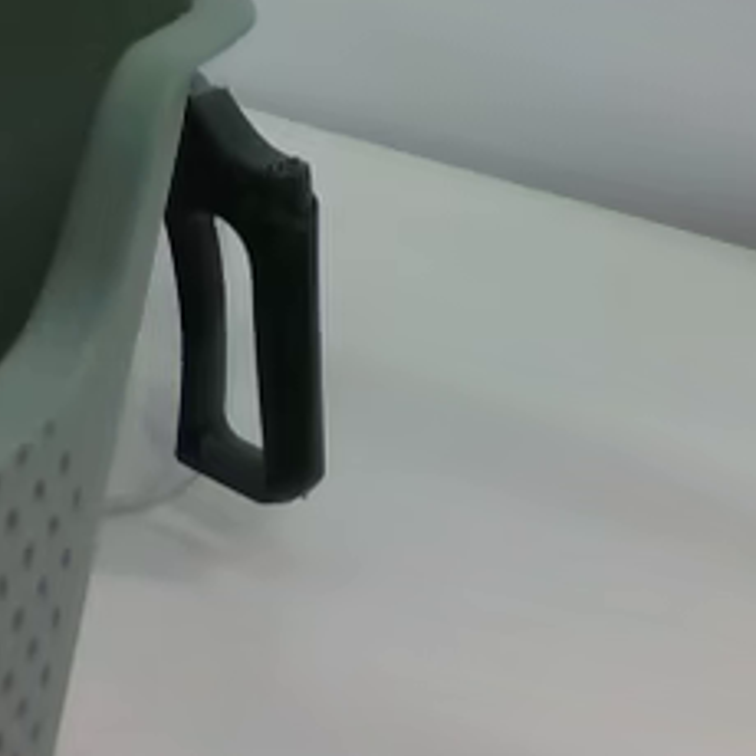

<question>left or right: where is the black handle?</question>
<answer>Left</answer>
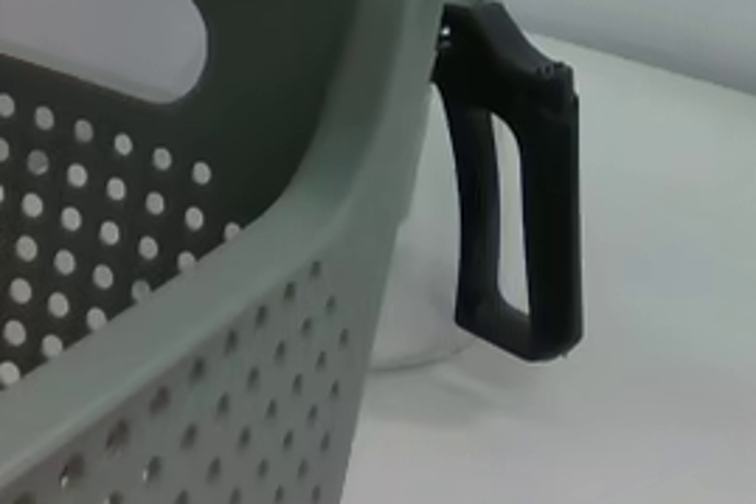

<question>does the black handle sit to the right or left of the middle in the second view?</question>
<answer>Right</answer>
